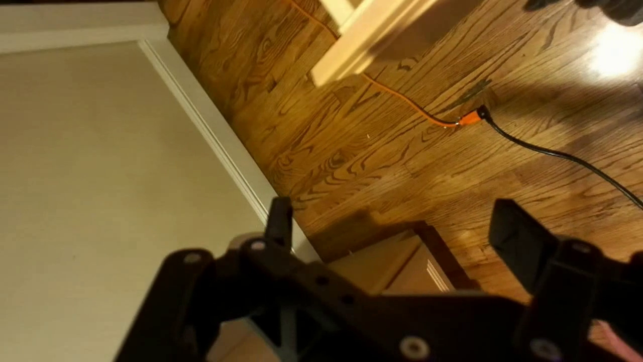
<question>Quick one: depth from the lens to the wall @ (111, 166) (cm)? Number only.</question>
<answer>128.3</answer>
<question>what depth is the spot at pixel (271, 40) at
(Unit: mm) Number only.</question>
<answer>1359</answer>
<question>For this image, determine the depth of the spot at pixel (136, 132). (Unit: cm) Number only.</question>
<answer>139.9</answer>
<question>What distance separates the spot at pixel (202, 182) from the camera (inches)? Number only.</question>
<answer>58.0</answer>
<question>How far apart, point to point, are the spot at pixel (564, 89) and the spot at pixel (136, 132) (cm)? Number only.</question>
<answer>139.1</answer>
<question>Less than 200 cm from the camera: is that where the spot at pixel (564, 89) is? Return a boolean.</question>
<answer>True</answer>
